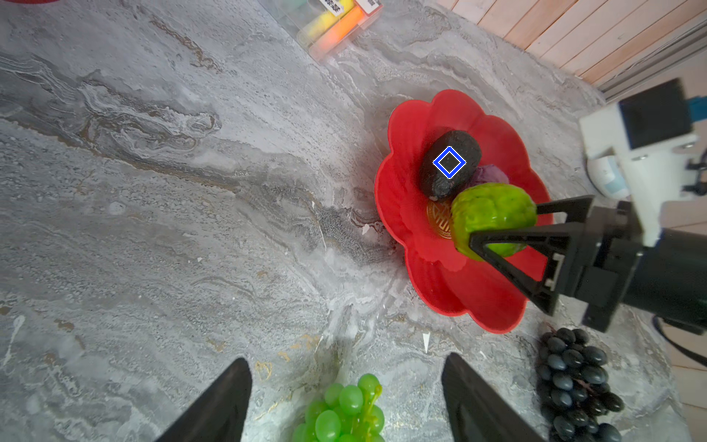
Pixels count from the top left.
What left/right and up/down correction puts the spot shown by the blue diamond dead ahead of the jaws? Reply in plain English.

Move 109mm to the right and 26mm up.

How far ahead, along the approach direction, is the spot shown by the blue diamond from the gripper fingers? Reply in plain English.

200mm ahead.

